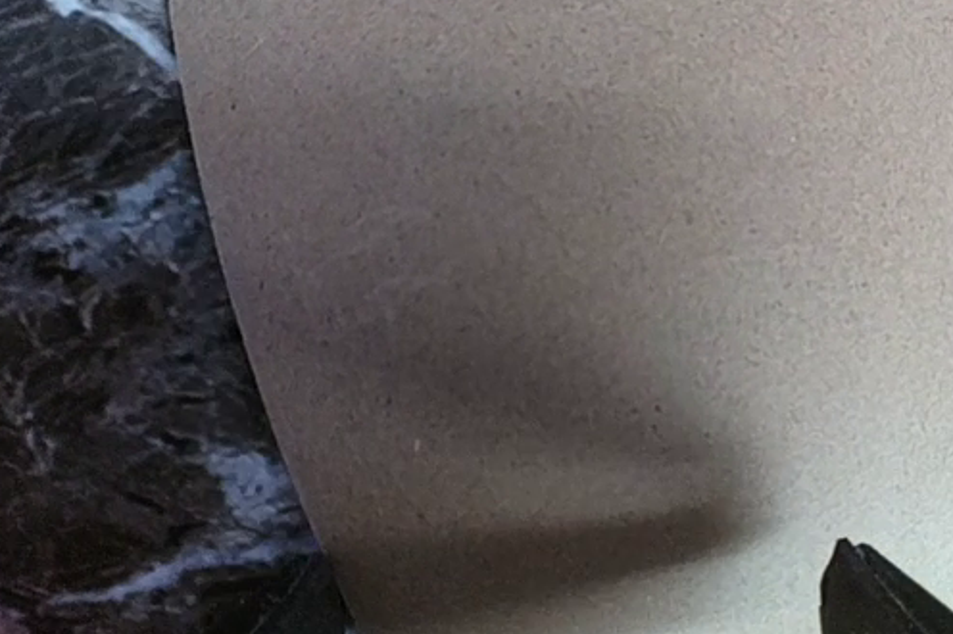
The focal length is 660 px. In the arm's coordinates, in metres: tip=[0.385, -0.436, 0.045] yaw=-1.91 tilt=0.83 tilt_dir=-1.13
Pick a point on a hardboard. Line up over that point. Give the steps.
Hardboard: at (698, 160)
Where the gripper would land: (553, 579)
Offset right in the picture ≈ 0.019 m
Offset up in the picture ≈ 0.069 m
Picture right, in the arm's axes = (cos(yaw), sin(yaw)) = (cos(-1.91), sin(-1.91)) = (-0.333, -0.943)
Picture up, in the arm's axes = (-sin(yaw), cos(yaw)) = (0.943, -0.333)
Move = offset right × picture right + offset up × picture up = 0.019 × (-0.333, -0.943) + 0.069 × (0.943, -0.333) = (0.059, -0.041) m
Target = tip + move = (0.385, -0.436) + (0.059, -0.041) = (0.444, -0.477) m
Length of the move = √(0.059² + (-0.041)²) = 0.072 m
Lined up to begin with (within 0.02 m)? 0.072 ≥ 0.02, so no
